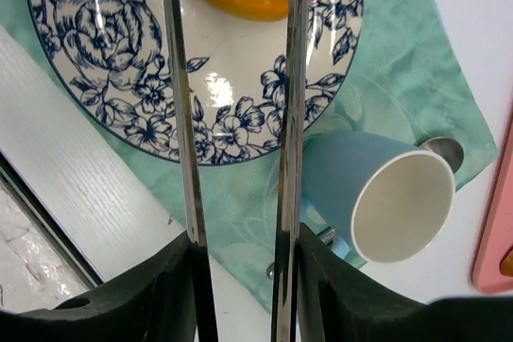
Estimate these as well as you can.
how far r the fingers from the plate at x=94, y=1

around 173 mm

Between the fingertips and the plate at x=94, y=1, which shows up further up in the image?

the plate at x=94, y=1

